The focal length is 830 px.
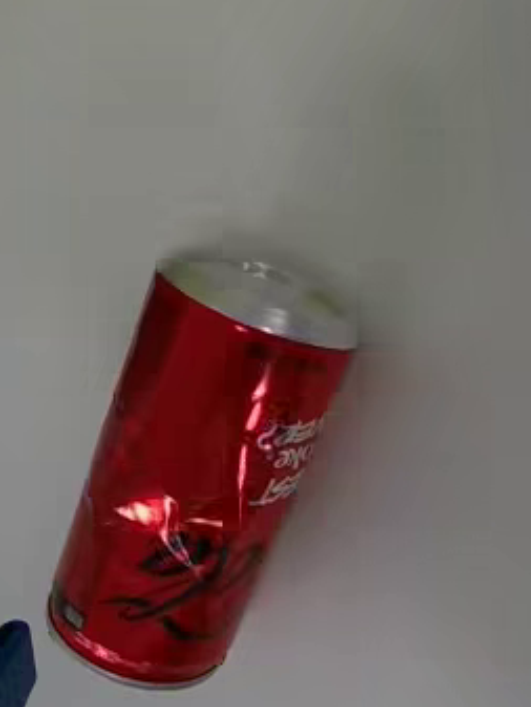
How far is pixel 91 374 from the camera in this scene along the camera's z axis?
0.873ft

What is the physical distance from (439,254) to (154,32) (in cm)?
10.8

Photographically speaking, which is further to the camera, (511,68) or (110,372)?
(110,372)

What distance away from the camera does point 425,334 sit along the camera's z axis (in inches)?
8.28

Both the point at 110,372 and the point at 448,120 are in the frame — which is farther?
the point at 110,372

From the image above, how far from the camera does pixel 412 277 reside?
211 millimetres

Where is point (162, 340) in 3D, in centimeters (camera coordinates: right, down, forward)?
(-2.3, -0.3, 18.8)

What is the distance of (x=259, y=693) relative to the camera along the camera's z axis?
24.4 centimetres

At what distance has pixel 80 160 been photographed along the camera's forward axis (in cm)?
26.1

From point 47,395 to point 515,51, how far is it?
0.578ft

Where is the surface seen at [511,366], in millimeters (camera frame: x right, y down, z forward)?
(61, 3, 200)

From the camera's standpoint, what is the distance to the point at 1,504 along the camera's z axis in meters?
0.290

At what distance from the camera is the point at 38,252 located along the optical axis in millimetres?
273

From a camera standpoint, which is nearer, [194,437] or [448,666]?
[194,437]

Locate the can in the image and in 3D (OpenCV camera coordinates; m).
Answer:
(208,477), at (-0.013, 0.029, 0.190)

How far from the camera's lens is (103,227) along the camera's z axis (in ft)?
0.850

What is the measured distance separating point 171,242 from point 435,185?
0.082 meters

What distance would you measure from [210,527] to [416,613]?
0.065m
